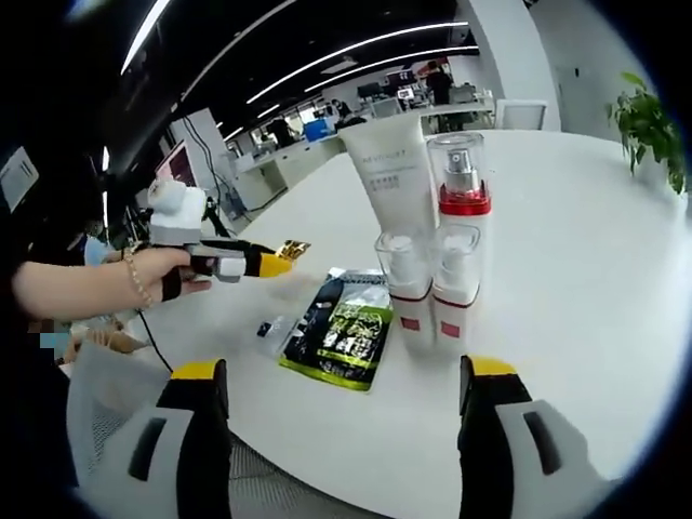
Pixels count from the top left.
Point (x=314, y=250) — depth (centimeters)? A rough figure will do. 42 centimeters.
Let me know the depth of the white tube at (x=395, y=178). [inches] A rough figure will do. 6 inches.
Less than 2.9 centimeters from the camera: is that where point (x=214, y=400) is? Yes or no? No.
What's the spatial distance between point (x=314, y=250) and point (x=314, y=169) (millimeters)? 2483 millimeters.
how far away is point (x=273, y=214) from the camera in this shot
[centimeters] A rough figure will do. 70 centimeters.
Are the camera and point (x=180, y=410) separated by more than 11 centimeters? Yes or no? No.
